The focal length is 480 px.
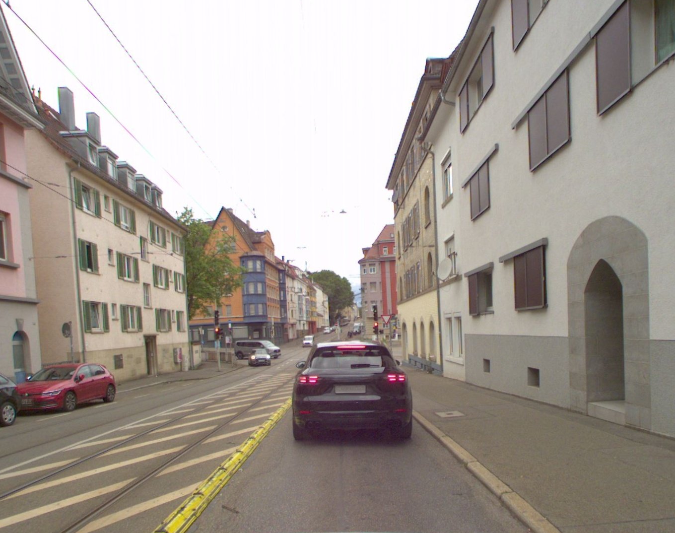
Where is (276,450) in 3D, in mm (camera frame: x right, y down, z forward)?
(-938, 2763, 6947)

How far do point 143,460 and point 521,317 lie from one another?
8.63 meters

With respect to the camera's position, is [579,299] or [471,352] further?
[471,352]

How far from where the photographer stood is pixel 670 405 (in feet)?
19.9

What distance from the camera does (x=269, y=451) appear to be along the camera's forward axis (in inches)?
273

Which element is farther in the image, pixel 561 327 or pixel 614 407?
pixel 561 327

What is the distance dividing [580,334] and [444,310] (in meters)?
11.4

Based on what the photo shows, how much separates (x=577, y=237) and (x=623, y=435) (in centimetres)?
357

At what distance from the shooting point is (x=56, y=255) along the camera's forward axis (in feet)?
73.5

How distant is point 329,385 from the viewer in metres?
7.26

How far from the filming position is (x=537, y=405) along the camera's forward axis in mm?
9708

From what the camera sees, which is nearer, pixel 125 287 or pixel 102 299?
pixel 102 299

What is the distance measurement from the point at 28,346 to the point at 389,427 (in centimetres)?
1716

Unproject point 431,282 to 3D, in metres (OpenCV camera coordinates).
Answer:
(4.57, 0.85, 23.73)

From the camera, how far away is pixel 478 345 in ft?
48.2

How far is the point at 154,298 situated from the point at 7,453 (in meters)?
25.0

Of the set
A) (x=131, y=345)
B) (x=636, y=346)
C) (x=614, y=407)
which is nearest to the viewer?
(x=636, y=346)

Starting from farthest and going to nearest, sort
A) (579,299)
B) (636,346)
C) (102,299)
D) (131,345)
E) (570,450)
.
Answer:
(131,345), (102,299), (579,299), (636,346), (570,450)

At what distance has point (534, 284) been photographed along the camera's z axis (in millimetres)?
10328

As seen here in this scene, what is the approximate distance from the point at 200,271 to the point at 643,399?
38210mm

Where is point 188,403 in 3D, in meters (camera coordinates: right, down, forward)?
(-4.55, 4.12, 14.15)

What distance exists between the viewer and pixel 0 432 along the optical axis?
10.2 meters

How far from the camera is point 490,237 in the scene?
44.9ft
